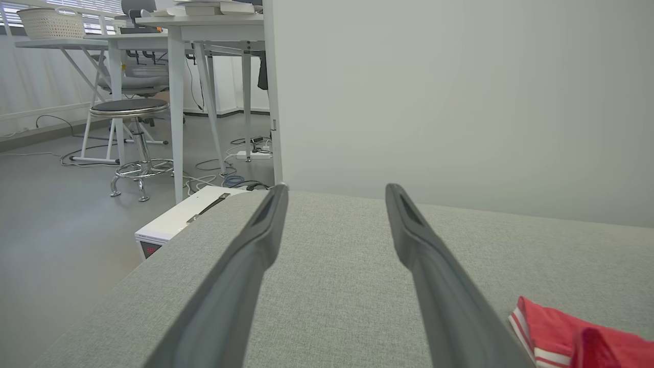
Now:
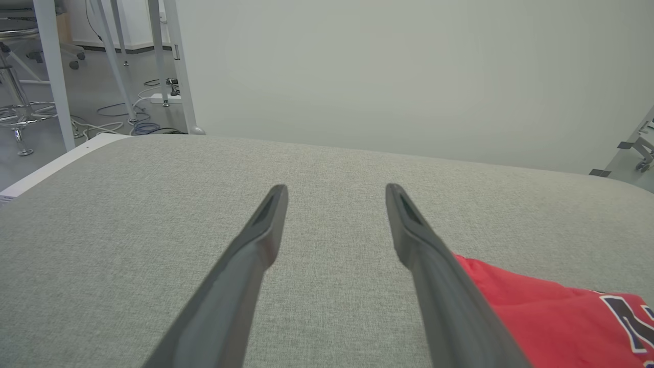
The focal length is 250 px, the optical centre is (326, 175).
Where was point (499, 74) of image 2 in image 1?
[566, 131]
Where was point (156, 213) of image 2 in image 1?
[280, 254]
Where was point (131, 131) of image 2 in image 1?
[222, 182]
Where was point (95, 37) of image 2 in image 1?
[194, 105]
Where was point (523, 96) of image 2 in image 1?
[595, 150]
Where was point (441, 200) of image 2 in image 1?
[516, 254]
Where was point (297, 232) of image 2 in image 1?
[388, 276]
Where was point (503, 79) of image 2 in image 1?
[570, 135]
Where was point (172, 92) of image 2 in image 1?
[254, 149]
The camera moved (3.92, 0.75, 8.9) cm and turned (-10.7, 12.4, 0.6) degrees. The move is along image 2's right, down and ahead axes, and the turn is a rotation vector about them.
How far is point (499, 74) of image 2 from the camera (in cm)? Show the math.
In image 1: (566, 131)
Lens distortion: too large to triangulate
Depth by eye ≈ 57.0 cm
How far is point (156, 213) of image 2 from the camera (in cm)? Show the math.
In image 1: (280, 254)
Lens distortion: small
Corrected for the turn = (280, 254) rotated by (10.7, -12.4, -0.6) degrees = (225, 209)
Parallax in x = 225 − 156 = 69 px
Pixels from centre = 225 − 326 = -101 px
Depth = (focal length × move right − pixels from centre × move ahead) / parallax = (250 × 3.92 − (-101) × 8.9) / 69 = (980 − (-898.9)) / 69 = 1878.9 / 69 = 27.2 cm
